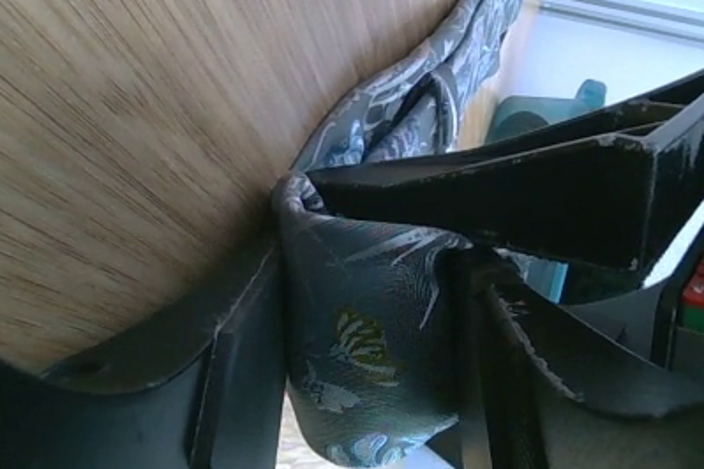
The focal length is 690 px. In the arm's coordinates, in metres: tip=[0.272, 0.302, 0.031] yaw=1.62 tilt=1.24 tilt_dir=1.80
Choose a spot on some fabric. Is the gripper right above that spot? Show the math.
Fabric: pixel (369, 358)
Going straight down, the gripper lands at: (277, 222)
Error right in the image ~ -0.030 m (measured parallel to the ground, though from here the point appears right of the landing spot)
Error up in the image ~ 0.006 m (measured parallel to the ground, though from here the point appears below the landing spot)
Image right, in the arm's axes = (cos(yaw), sin(yaw)) = (cos(1.62), sin(1.62)) = (-0.049, 0.999)
Image up, in the arm's axes = (-sin(yaw), cos(yaw)) = (-0.999, -0.049)
Move = error right * image right + error up * image up = -0.030 * (-0.049, 0.999) + 0.006 * (-0.999, -0.049) = (-0.005, -0.030) m
Target = tip + move = (0.272, 0.302) + (-0.005, -0.030) = (0.267, 0.272) m
Length of the move = sqrt((-0.005)**2 + (-0.030)**2) = 0.030 m
Lined up (within 0.02 m)? 0.030 >= 0.02, so no
